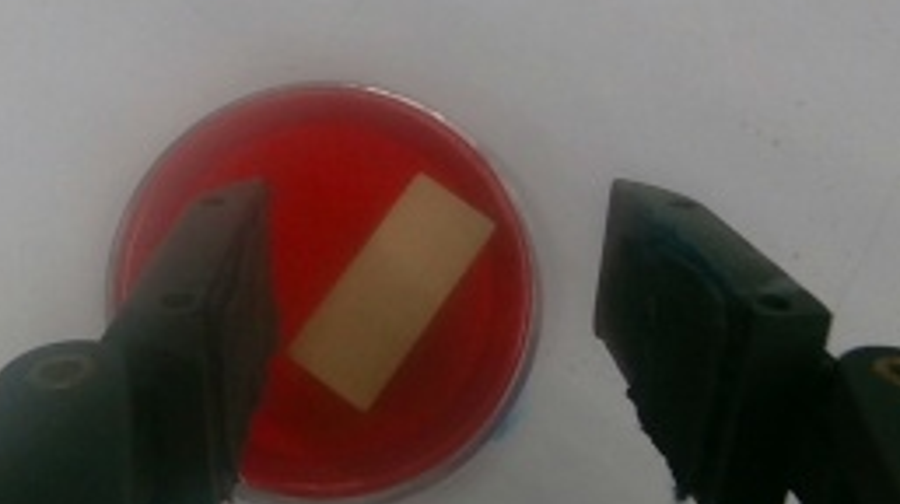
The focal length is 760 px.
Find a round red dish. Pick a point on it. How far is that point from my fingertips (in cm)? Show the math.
Where the fingertips would meet: at (437, 261), depth ≈ 11.2 cm
Round red dish: at (327, 299), depth ≈ 13.7 cm
Ahead = object depth - fingertip depth = 13.7 - 11.2 = 2.5 cm
Right of the fingertips ≈ -1.8 cm
Down from the fingertips ≈ 0.8 cm
Straight-line distance = √(ahead² + right² + down²) = √(2.5² + (-1.8)² + 0.8²) = 3.2 cm
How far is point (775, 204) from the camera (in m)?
0.16
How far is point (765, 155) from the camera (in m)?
0.16
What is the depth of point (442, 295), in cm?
13.9
